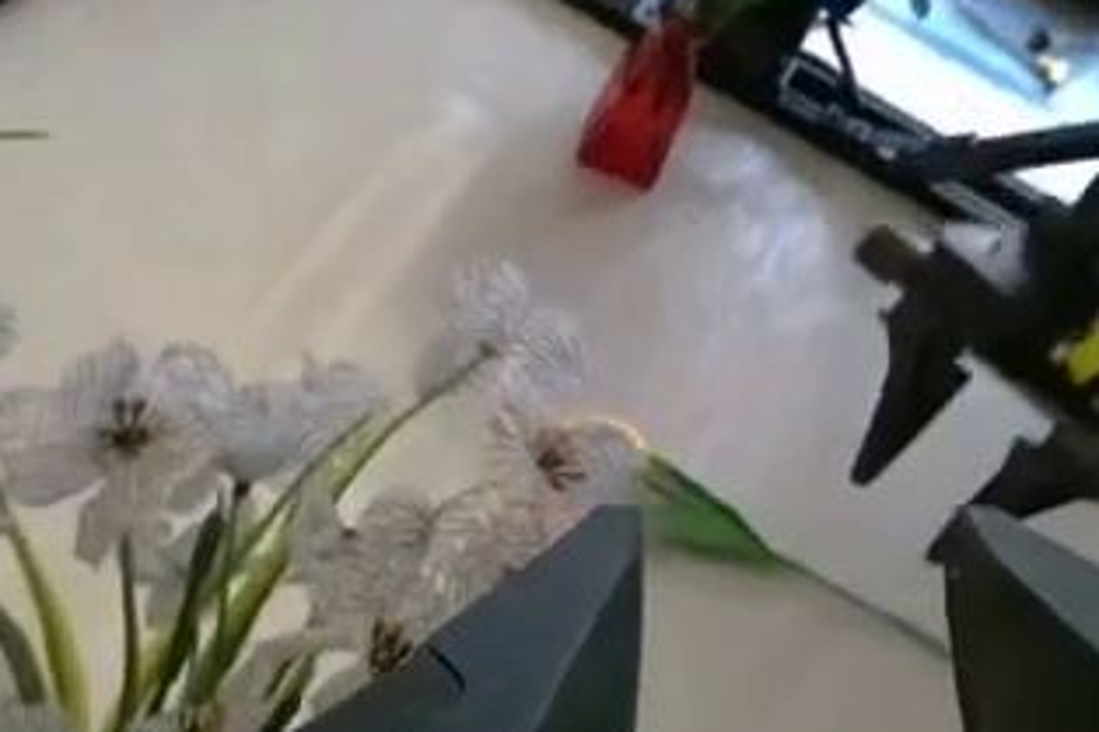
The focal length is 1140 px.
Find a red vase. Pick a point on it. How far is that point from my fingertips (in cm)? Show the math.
Where the fingertips would meet: pixel (780, 560), depth ≈ 11.0 cm
Red vase: pixel (638, 117), depth ≈ 67.5 cm
Forward = object depth - fingertip depth = 67.5 - 11.0 = 56.5 cm
Right of the fingertips ≈ -3.2 cm
Down from the fingertips ≈ -16.4 cm
Straight-line distance = √(forward² + right² + down²) = √(56.5² + (-3.2)² + (-16.4)²) = 58.9 cm
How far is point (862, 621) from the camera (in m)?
0.578
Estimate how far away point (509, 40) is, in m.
0.752
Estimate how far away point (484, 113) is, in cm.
69.7
